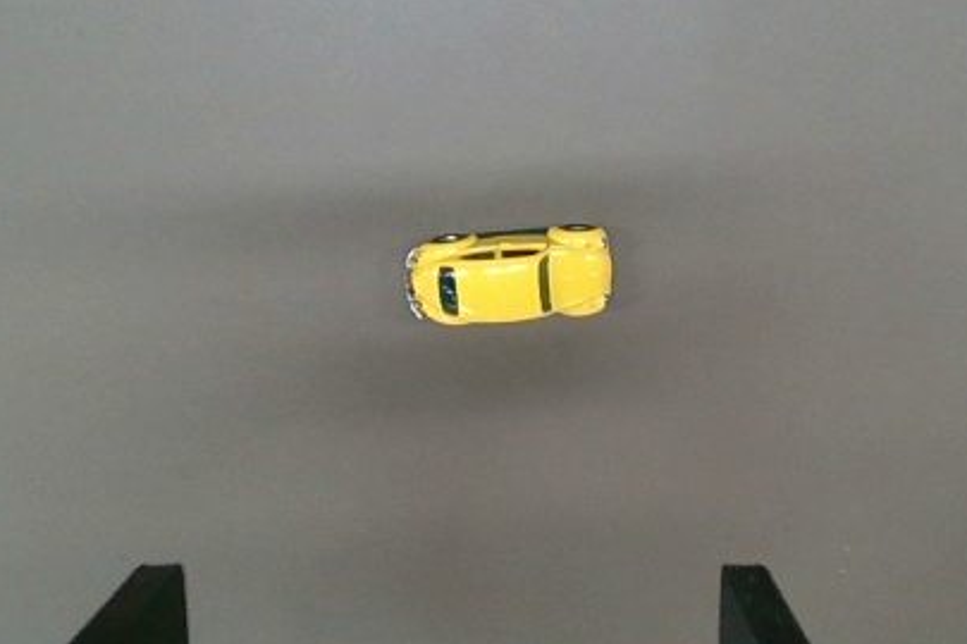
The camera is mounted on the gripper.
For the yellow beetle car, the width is 4.7 centimetres.
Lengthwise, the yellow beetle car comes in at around 10.9 centimetres.
